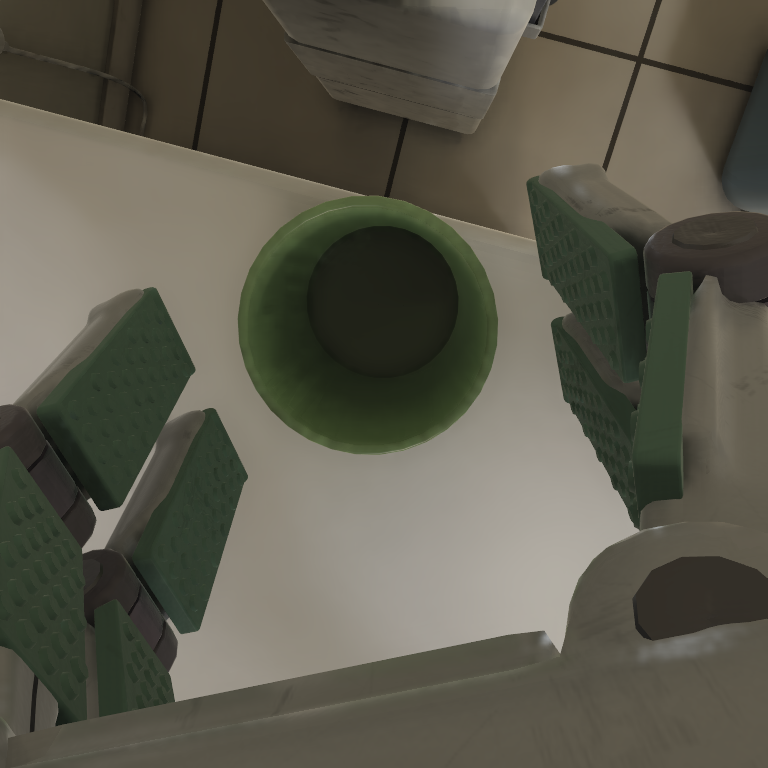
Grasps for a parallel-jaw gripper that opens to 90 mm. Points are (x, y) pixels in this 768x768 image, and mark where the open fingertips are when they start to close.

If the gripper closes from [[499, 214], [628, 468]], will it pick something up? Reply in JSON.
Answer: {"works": false, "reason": "slips"}

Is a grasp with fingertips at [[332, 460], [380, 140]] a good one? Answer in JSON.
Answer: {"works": true}

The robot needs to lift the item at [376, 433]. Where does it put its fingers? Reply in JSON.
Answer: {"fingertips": [[254, 235], [500, 377]]}

